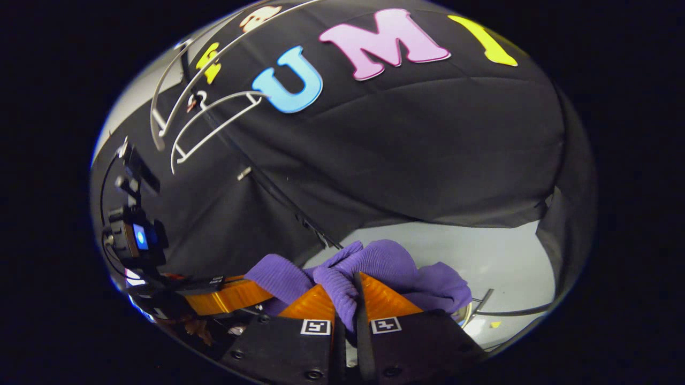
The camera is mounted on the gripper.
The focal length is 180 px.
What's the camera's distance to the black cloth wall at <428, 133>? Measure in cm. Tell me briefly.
It's 52.2 centimeters away.
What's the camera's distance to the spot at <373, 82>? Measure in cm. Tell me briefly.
It's 43.1 centimeters away.
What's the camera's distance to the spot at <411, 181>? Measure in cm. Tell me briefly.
It's 73.4 centimeters away.
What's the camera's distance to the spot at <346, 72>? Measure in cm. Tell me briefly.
It's 42.3 centimeters away.
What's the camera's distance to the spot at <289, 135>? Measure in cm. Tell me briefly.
It's 73.2 centimeters away.
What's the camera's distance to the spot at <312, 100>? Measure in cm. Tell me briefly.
It's 54.7 centimeters away.
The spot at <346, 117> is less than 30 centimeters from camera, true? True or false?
False.
